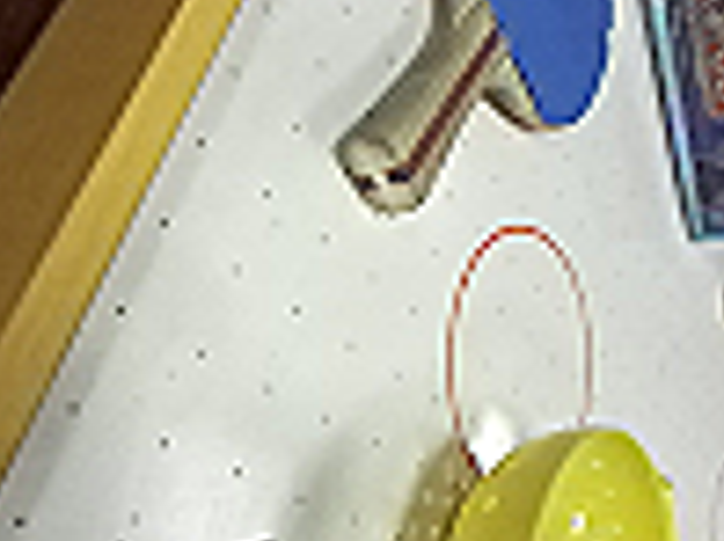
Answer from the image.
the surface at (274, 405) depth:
7.8 inches.
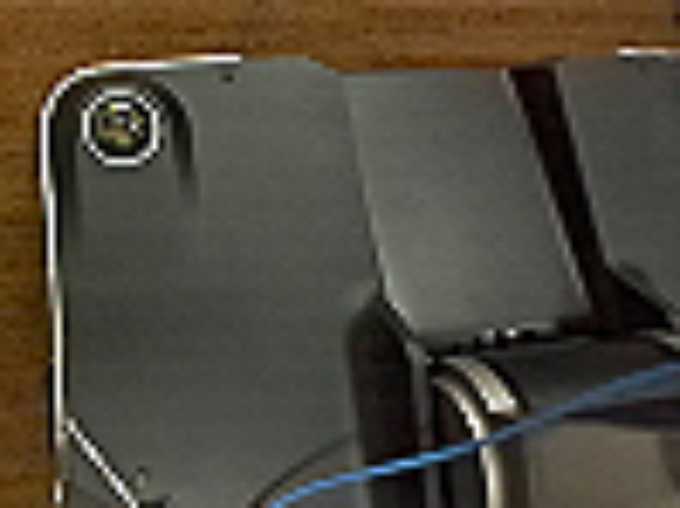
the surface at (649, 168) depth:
22.1 inches.
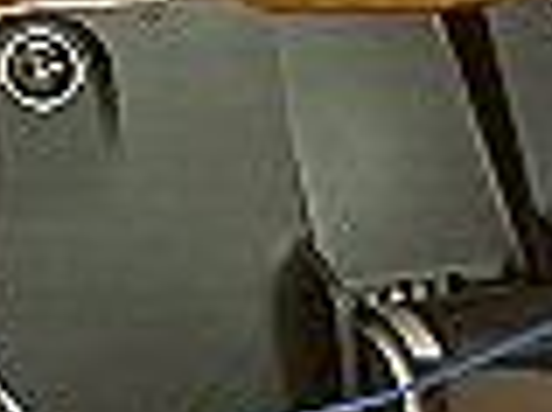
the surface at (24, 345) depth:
15.3 inches.
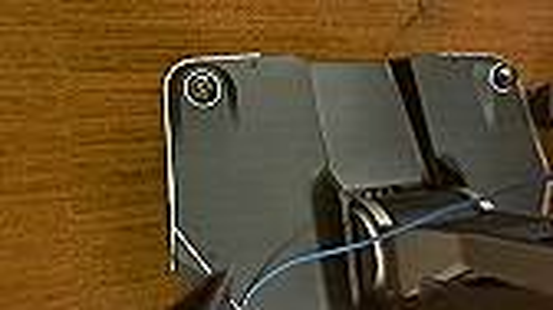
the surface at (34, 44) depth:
25.2 inches.
